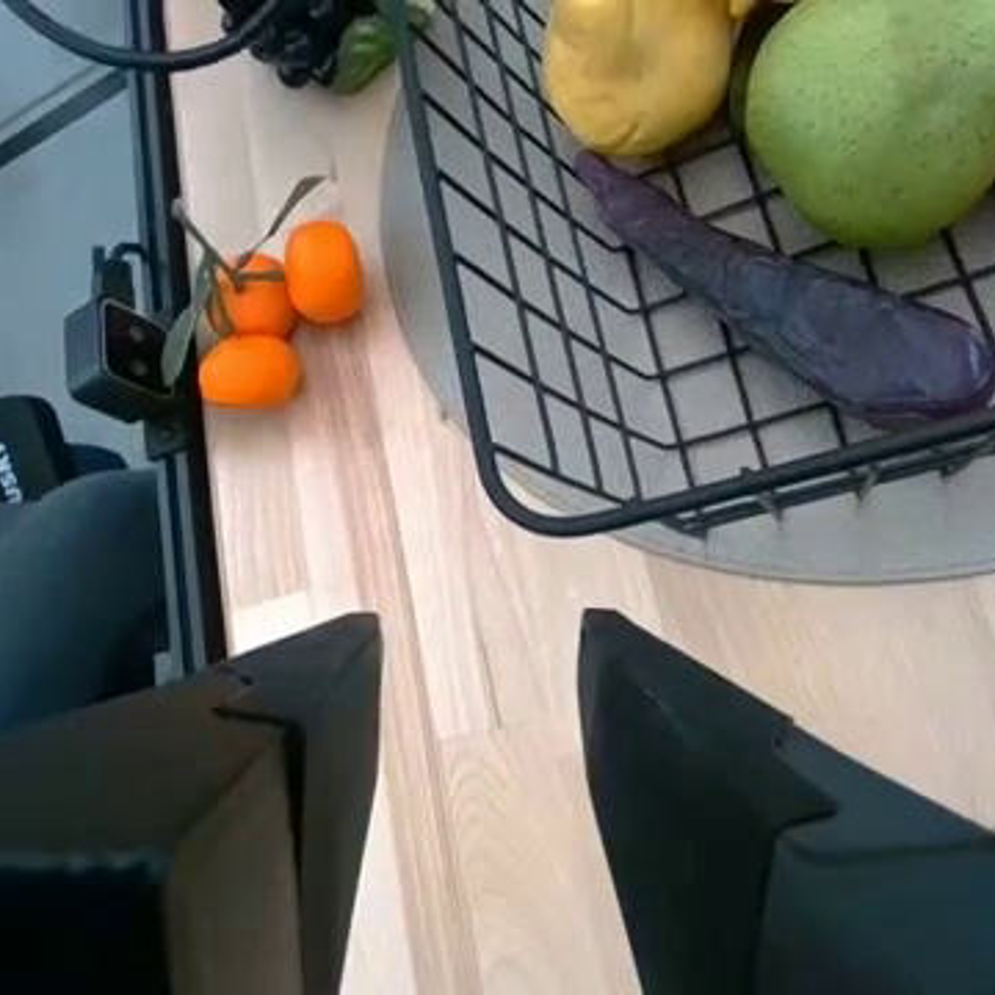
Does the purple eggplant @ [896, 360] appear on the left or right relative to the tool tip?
Right, judging by the image.
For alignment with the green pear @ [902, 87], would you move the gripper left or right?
Pretty sure it's right.
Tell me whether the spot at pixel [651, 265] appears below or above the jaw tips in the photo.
In the photo, the spot at pixel [651, 265] is above the jaw tips.
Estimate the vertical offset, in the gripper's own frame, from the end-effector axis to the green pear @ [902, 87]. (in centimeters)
Shift 7.5 centimeters up.
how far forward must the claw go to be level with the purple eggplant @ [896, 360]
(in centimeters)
The purple eggplant @ [896, 360]: 15.9 centimeters.
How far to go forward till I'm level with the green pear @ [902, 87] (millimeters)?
The green pear @ [902, 87] is 169 millimeters ahead.
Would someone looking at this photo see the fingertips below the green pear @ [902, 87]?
Yes.
